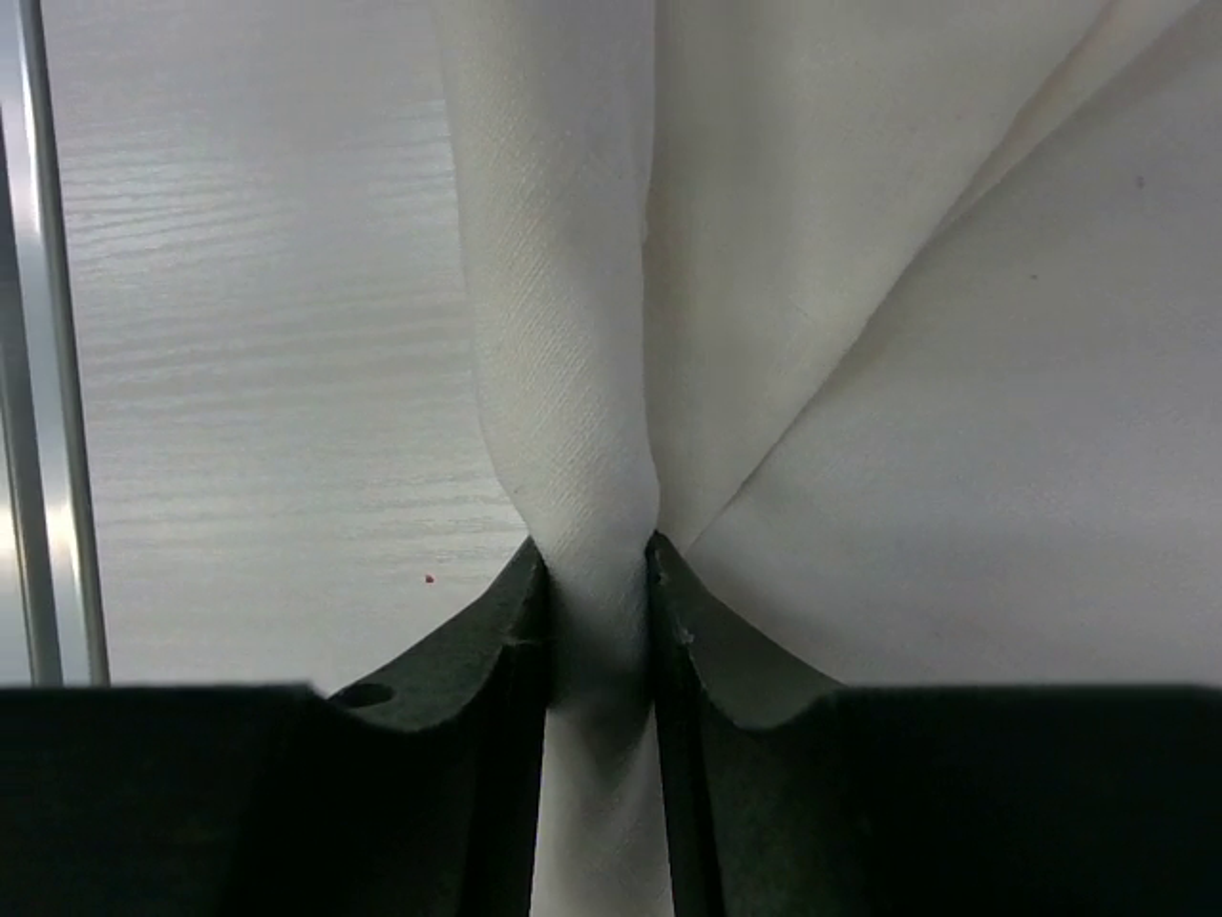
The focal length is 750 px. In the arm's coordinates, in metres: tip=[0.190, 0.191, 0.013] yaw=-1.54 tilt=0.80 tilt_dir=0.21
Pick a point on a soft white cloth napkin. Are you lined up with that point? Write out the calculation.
Soft white cloth napkin: pixel (711, 186)
Where the gripper would land, going straight down: (597, 564)
Gap right in the picture ≈ 0.022 m
Gap up in the picture ≈ 0.073 m
Picture right, in the arm's axes = (cos(yaw), sin(yaw)) = (cos(-1.54), sin(-1.54)) = (0.031, -1.000)
Picture up, in the arm's axes = (-sin(yaw), cos(yaw)) = (1.000, 0.031)
Move = gap right · picture right + gap up · picture up = 0.022 · (0.031, -1.000) + 0.073 · (1.000, 0.031) = (0.074, -0.020) m
New position = tip + move = (0.190, 0.191) + (0.074, -0.020) = (0.264, 0.171) m
Distance to move = √(0.074² + (-0.020)²) = 0.077 m
Lined up (within 0.02 m)? 0.077 ≥ 0.02, so no
